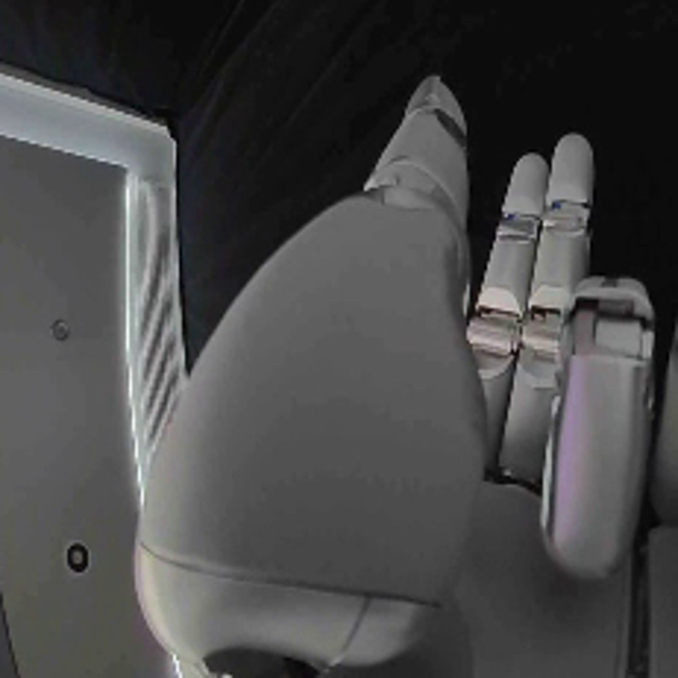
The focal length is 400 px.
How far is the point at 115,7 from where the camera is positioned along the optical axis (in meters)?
1.276

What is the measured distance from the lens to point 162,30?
4.594 ft

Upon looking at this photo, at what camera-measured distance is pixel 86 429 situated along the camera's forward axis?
4.278 feet

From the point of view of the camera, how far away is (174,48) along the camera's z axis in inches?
58.34

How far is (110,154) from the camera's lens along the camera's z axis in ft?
5.256

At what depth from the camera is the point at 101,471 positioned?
1300mm

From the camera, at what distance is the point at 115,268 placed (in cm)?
146.1

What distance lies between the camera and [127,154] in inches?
63.59

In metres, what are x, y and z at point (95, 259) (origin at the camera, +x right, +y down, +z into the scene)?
(-0.984, -0.209, 1.433)

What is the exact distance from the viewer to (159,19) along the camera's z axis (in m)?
1.352
